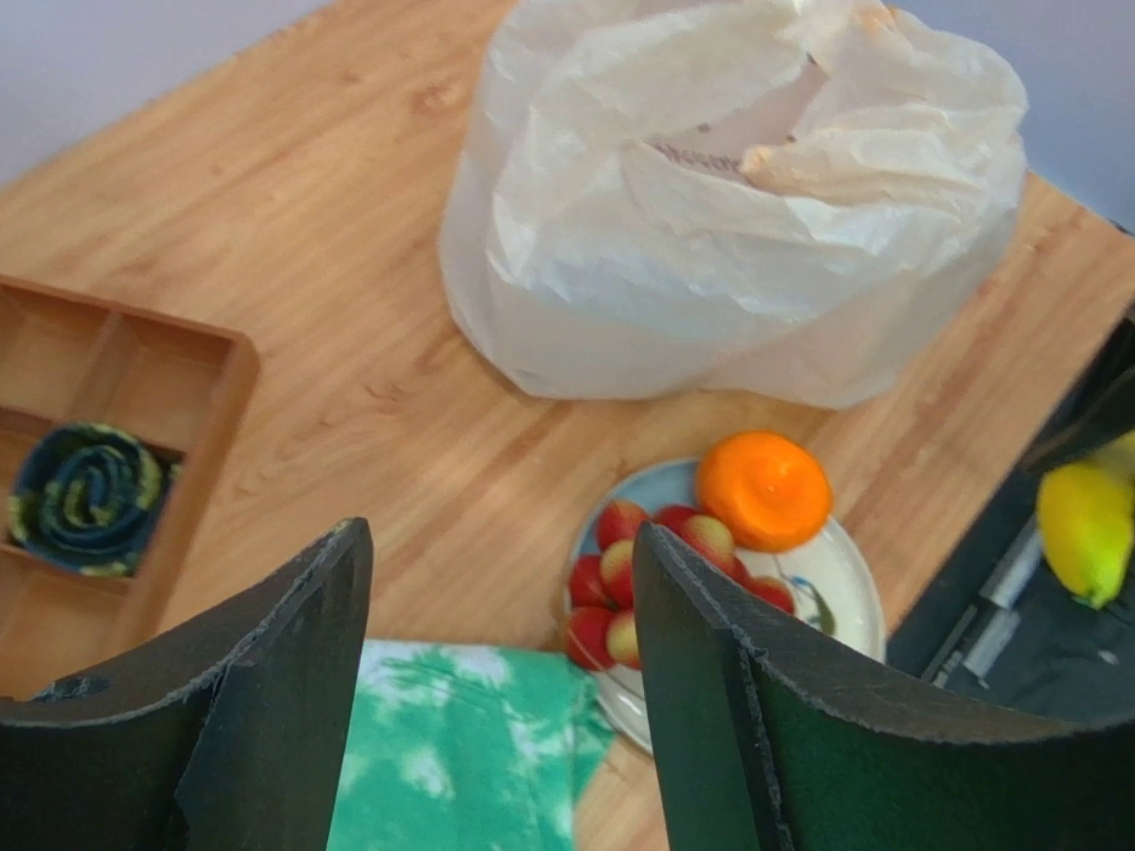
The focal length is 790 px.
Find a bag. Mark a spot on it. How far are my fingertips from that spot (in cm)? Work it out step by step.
Where the fingertips would meet: at (500, 545), depth ≈ 14.9 cm
Bag: at (739, 190), depth ≈ 33.8 cm
Forward = object depth - fingertip depth = 33.8 - 14.9 = 18.9 cm
Right of the fingertips ≈ 10.2 cm
Down from the fingertips ≈ -12.9 cm
Distance = sqrt(forward^2 + right^2 + down^2) = sqrt(18.9^2 + 10.2^2 + (-12.9)^2) = 25.1 cm
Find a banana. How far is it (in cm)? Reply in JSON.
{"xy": [1084, 508], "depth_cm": 31.9}
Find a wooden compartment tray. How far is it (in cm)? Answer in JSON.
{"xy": [41, 356], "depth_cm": 54.8}
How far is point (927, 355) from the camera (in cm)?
62.1
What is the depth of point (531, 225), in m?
0.417
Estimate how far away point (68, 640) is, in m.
0.471
